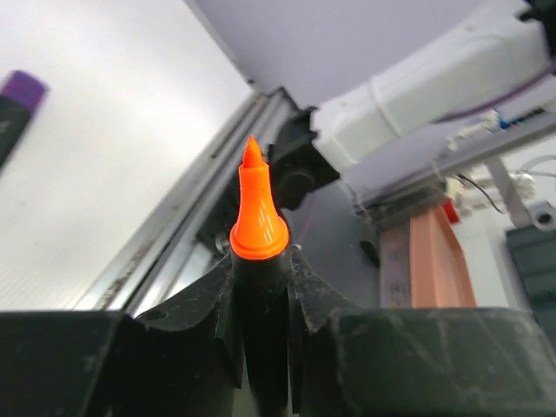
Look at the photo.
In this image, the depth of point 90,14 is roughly 36.7 cm.
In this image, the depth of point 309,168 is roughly 35.8 cm.
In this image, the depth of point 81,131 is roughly 31.0 cm.
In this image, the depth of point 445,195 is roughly 66.8 cm.
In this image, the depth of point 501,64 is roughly 26.4 cm.
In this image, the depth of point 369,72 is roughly 59.8 cm.
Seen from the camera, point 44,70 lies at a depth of 30.3 cm.
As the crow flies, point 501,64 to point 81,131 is 36.3 cm.
